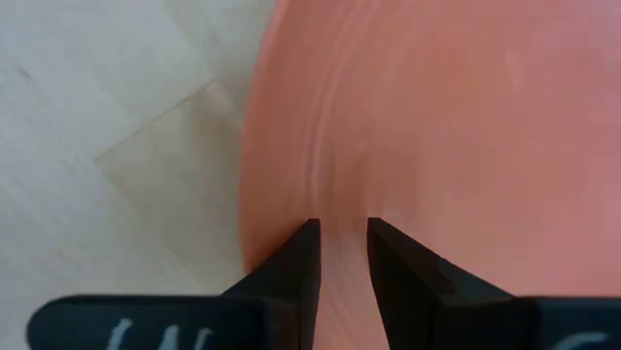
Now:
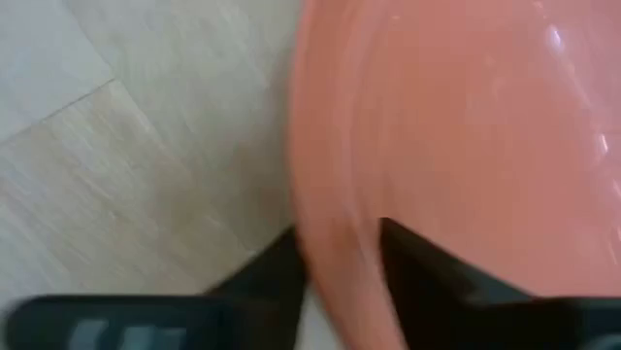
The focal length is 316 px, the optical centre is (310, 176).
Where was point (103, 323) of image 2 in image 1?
on the gripper
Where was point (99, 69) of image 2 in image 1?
[199, 71]
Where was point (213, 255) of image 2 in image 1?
hidden
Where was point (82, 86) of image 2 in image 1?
[185, 88]
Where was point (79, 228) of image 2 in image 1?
[185, 222]
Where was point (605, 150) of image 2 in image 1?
out of view
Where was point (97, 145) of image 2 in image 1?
[199, 146]
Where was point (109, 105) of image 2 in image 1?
[209, 107]
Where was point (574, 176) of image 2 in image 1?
out of view
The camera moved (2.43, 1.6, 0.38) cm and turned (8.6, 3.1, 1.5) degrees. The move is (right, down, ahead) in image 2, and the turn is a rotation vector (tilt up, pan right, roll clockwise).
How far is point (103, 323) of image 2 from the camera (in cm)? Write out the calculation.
In image 1: it moves with the camera, so can't triangulate
Estimated depth ≈ 3.6 cm
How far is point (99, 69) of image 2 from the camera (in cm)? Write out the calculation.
In image 1: (199, 71)
Lens distortion: small
Corrected for the turn = (199, 71) rotated by (-8.6, -3.1, -1.5) degrees = (182, 123)
Shift in x = 182 - 99 = 83 px
Pixels from centre = 182 - 310 = -128 px
Depth = (focal length × move right - pixels from centre × move ahead) / shift = (316 × 2.43 - (-128) × 0.38) / 83 = (767.88 - (-48.64)) / 83 = 816.52 / 83 = 9.8 cm
